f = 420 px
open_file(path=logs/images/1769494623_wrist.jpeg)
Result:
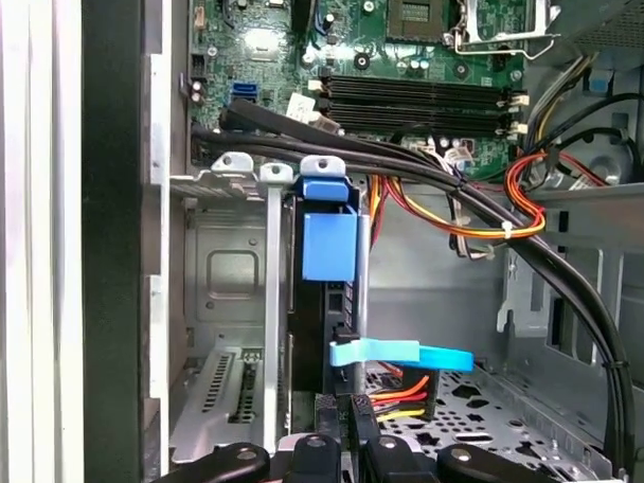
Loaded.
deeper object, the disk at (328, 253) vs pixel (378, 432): disk at (328, 253)
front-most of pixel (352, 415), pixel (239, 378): pixel (352, 415)
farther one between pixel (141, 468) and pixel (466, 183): pixel (466, 183)
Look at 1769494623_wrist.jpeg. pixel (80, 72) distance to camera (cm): 13
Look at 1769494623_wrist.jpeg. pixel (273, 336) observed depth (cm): 17
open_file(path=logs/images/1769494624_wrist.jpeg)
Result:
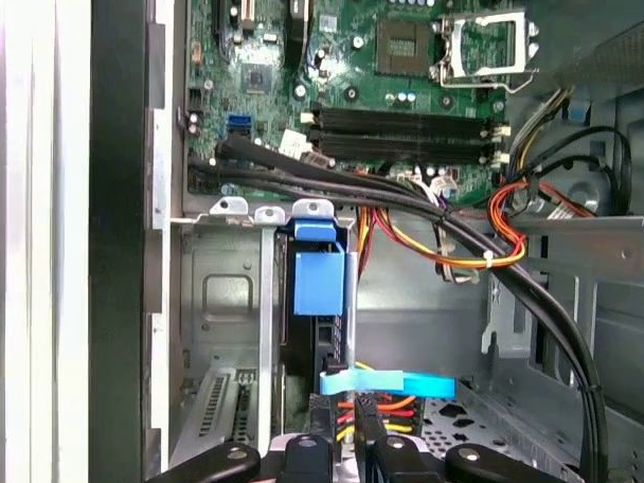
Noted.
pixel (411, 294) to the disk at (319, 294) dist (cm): 19
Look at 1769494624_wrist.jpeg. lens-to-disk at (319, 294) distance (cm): 18
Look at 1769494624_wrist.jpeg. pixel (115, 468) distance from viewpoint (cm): 15
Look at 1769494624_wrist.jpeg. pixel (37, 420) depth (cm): 31
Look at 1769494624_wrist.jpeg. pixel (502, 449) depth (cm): 25
